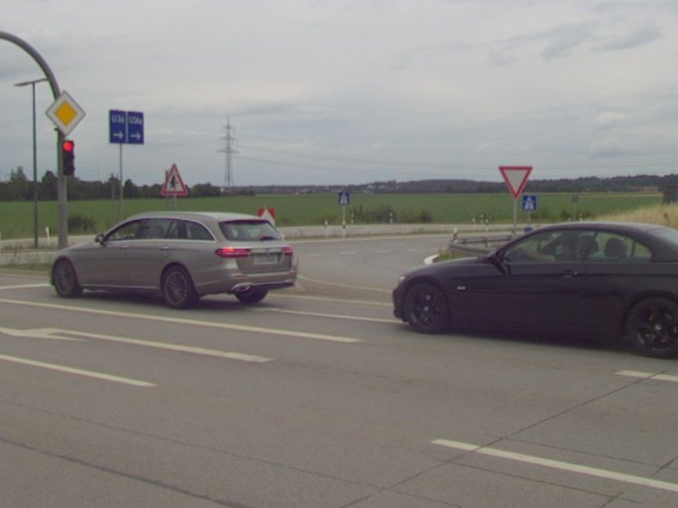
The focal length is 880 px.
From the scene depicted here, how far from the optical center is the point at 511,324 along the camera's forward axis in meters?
10.1

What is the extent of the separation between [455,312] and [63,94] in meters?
14.9

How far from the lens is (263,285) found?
13.5m

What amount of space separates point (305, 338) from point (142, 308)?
4367 mm

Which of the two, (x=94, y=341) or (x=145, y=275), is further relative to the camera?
(x=145, y=275)

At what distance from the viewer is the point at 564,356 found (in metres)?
9.29

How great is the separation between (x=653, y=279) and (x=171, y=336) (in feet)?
17.6

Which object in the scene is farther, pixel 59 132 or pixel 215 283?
pixel 59 132

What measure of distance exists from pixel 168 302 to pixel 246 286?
1319 millimetres

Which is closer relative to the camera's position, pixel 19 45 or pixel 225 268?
pixel 225 268

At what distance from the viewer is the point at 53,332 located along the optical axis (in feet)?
35.5

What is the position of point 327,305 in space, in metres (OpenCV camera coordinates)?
(-0.22, 0.81, 14.52)

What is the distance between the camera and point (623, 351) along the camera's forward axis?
9690 millimetres

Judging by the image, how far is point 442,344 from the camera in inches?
397

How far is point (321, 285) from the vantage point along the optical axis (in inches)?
769

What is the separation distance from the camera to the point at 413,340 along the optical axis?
10400 mm

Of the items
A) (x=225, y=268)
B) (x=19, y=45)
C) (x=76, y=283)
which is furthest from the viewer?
(x=19, y=45)

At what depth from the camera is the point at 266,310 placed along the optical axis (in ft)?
44.7

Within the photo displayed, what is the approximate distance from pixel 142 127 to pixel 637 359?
58.0 ft

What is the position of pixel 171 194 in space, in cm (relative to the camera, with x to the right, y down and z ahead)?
(-553, -188, 2833)

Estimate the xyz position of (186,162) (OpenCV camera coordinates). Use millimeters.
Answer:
(-4491, -2616, 25332)

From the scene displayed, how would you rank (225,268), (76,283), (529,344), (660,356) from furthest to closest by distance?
1. (76,283)
2. (225,268)
3. (529,344)
4. (660,356)

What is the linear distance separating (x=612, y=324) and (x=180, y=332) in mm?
4990
